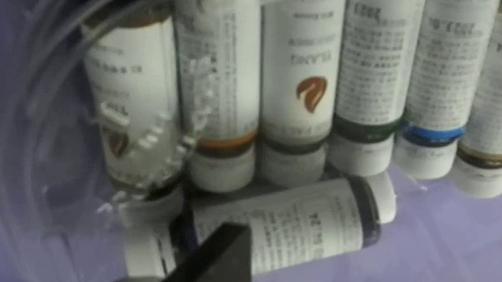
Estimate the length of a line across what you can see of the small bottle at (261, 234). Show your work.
Real size: about 2.4 cm
Endpoints: (254, 198), (269, 271)
Size in the image = sqrt((269 - 254)^2 + (271 - 198)^2) = 75 px
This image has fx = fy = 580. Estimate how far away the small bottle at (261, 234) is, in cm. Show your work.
Depth = focal length * real size / size in the image = 580 * 2.4 / 75 = 18.6 cm
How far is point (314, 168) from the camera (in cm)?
19.3
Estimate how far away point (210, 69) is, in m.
0.162
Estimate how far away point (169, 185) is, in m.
0.184
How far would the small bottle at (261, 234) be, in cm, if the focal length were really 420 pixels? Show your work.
Depth = focal length * real size / size in the image = 420 * 2.4 / 75 = 13.4 cm
